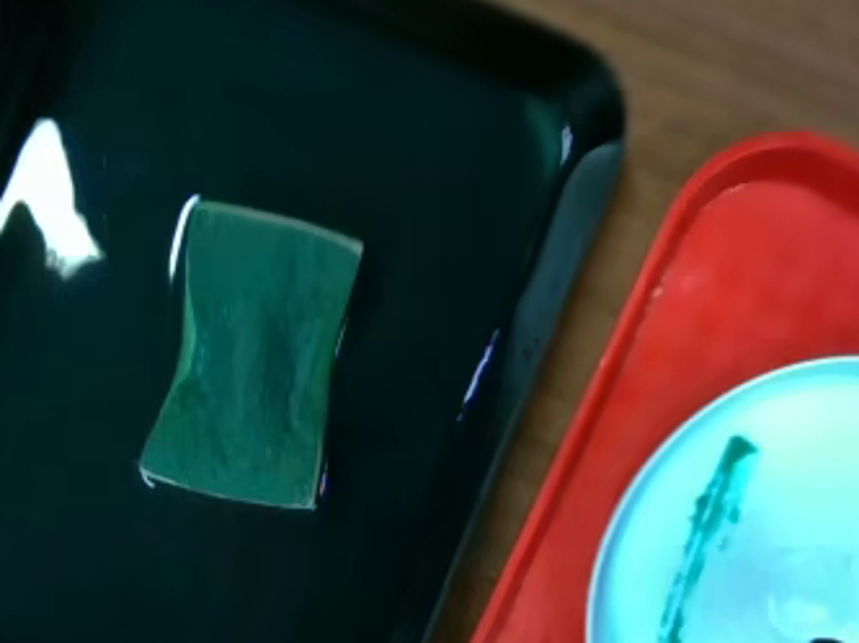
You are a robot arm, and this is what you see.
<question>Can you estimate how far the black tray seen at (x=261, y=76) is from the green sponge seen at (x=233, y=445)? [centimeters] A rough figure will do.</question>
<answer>My estimate is 12 centimeters.</answer>
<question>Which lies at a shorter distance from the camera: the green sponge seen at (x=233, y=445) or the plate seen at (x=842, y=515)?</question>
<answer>The nearer one is the green sponge.</answer>
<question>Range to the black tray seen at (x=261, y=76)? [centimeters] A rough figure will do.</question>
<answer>I'd estimate 27 centimeters.</answer>
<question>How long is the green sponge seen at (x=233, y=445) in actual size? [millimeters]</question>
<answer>Best guess, 88 millimeters.</answer>
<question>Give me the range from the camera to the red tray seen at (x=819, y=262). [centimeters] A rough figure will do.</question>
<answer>Its depth is about 30 centimeters.</answer>
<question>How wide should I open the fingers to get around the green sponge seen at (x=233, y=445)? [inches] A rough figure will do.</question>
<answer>2 inches</answer>
